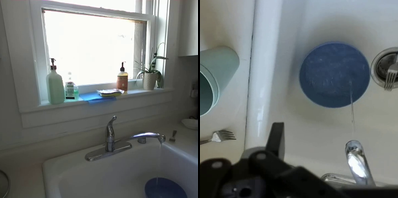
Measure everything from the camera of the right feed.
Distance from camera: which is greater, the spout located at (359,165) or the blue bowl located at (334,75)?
The blue bowl
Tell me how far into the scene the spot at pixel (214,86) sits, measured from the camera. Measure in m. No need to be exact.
Around 0.35 m
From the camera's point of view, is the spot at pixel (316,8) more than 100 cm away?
No
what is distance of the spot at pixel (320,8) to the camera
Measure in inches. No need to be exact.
Around 23 in
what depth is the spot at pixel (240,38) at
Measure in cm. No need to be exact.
Around 46 cm
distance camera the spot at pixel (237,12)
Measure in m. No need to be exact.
Around 0.44 m
